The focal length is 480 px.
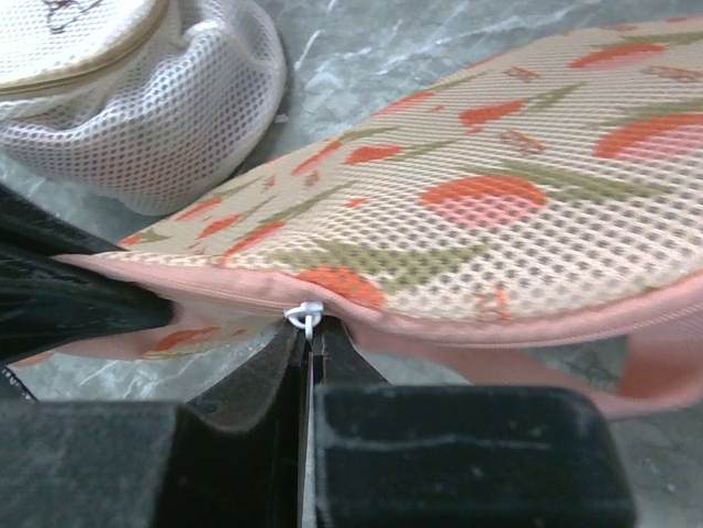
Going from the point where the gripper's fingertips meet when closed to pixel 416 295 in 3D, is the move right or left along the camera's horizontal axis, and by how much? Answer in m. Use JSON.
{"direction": "right", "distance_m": 0.026}

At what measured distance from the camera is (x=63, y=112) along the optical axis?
24.3 cm

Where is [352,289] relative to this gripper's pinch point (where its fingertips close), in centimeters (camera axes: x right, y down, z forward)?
(1.1, -1.2, -3.3)

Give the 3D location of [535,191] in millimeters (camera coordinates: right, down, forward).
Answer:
(46, -18, 121)

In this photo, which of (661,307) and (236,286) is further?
(236,286)

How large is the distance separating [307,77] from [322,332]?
0.231 m

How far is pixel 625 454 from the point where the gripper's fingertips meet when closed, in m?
0.144

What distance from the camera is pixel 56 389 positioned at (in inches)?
12.91

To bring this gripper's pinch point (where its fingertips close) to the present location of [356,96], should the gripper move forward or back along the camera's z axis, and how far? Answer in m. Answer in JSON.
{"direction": "forward", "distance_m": 0.136}

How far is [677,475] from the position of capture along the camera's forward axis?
0.189 meters

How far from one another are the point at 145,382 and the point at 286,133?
0.181 meters

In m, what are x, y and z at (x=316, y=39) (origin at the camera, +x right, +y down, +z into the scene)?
(-0.023, -0.146, 0.306)

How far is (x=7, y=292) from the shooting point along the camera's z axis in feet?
0.371

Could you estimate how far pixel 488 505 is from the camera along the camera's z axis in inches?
1.15

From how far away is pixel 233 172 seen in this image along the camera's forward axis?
0.985 ft

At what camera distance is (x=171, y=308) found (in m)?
0.146

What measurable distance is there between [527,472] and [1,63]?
0.330 meters

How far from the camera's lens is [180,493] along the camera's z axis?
34 mm

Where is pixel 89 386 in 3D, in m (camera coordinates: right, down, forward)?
(-0.178, 0.083, 0.316)

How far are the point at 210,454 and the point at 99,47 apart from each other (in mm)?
260

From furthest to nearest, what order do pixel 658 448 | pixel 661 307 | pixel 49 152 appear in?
pixel 49 152 > pixel 658 448 > pixel 661 307

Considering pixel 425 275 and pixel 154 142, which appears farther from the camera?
pixel 154 142

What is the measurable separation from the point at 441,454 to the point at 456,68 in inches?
10.50

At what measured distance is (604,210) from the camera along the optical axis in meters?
0.110

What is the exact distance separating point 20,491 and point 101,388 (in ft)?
1.070

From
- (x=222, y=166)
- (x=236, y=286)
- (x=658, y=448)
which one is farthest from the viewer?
(x=222, y=166)
